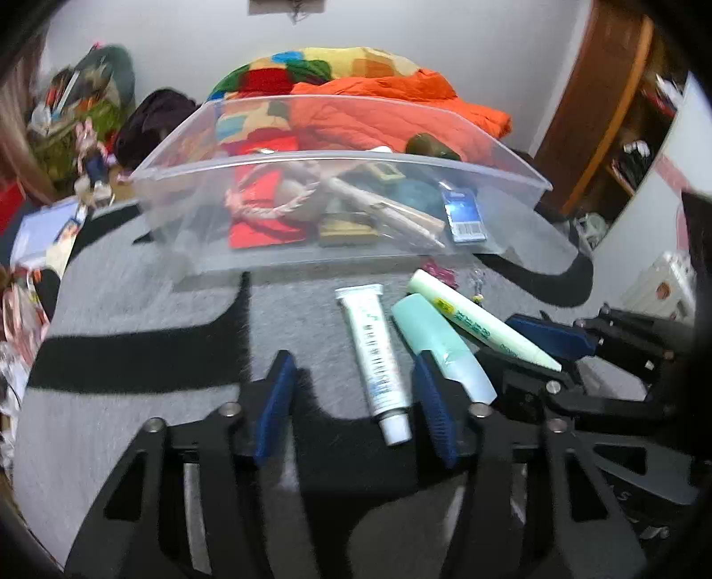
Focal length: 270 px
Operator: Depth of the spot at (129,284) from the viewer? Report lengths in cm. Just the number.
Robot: 13.6
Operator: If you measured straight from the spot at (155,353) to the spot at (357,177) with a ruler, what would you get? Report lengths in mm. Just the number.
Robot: 141
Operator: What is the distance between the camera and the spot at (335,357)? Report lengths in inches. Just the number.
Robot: 5.2
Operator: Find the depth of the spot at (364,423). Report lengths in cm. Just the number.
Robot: 11.1
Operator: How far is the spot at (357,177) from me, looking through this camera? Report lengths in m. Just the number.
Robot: 0.127
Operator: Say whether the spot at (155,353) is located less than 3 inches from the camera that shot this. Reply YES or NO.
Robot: NO
